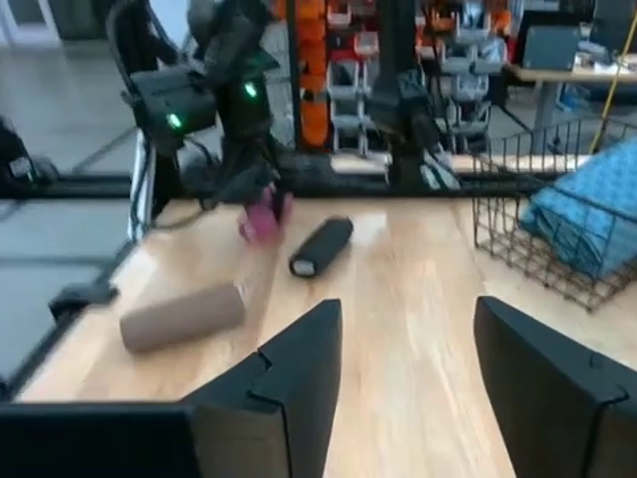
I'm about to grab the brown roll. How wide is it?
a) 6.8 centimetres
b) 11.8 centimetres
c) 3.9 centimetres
c)
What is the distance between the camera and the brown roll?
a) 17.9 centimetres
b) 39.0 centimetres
b)
